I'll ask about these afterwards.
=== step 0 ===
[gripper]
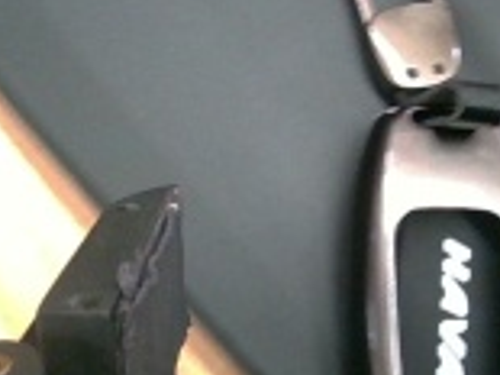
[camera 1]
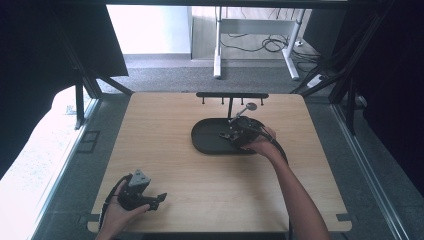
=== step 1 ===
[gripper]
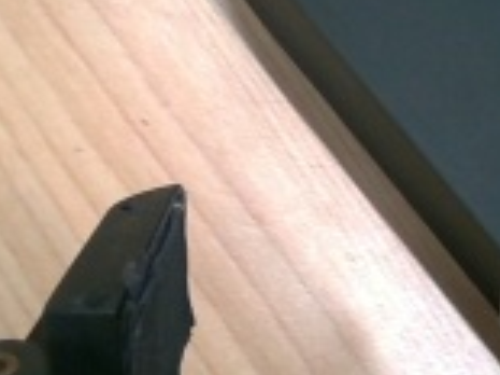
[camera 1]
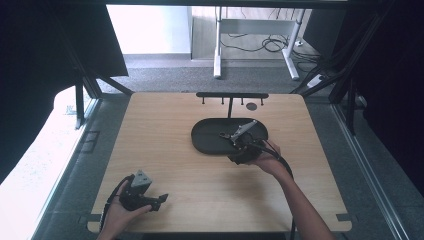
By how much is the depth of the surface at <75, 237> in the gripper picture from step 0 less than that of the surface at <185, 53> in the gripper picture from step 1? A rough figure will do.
1 inch
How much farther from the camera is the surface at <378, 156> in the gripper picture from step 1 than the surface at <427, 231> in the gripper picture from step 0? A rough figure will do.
1 inch
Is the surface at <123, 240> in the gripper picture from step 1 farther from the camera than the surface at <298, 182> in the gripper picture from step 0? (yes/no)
no
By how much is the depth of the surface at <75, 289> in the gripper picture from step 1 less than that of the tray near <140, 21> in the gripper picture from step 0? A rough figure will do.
4 inches
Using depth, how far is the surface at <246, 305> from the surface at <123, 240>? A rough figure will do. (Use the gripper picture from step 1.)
4 inches
